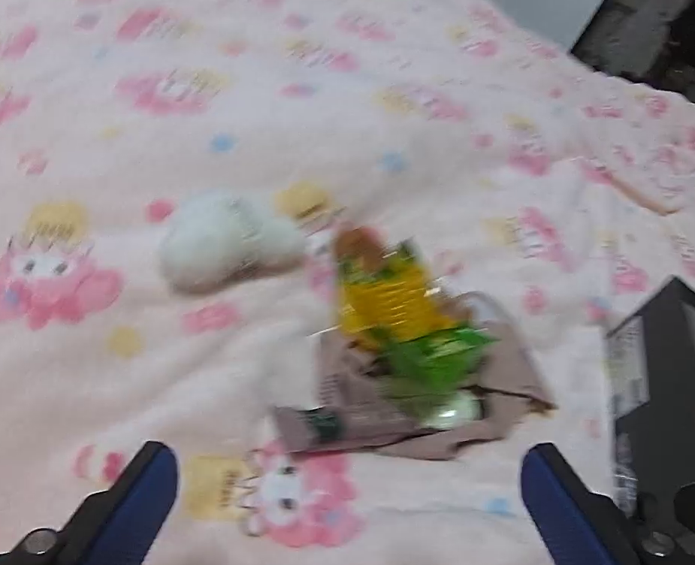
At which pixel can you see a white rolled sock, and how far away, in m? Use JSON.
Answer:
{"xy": [222, 240], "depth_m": 0.261}

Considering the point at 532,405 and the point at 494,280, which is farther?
the point at 494,280

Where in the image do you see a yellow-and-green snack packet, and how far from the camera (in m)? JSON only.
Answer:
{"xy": [394, 303], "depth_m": 0.291}

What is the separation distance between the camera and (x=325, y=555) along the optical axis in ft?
0.655

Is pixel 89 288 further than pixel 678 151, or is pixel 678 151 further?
pixel 678 151

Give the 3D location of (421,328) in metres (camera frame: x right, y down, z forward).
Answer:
(0.047, 0.029, 0.291)

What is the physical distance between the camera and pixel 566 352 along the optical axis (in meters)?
0.364

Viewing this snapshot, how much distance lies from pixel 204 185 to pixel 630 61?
1.929 metres

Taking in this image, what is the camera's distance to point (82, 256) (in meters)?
0.239

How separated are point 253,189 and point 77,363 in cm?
17.2

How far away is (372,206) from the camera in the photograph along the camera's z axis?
371mm

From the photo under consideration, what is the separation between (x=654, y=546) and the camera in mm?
62

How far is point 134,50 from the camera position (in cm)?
38.2

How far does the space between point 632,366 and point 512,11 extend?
65.52 inches

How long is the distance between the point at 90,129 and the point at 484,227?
1.136 ft

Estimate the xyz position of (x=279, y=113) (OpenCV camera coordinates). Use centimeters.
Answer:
(-5.6, -14.1, 36.6)

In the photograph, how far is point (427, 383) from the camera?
28.8cm

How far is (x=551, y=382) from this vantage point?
0.336m

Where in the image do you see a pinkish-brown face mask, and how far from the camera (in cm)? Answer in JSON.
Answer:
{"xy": [431, 445], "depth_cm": 26.1}

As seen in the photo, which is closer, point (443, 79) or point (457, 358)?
point (457, 358)
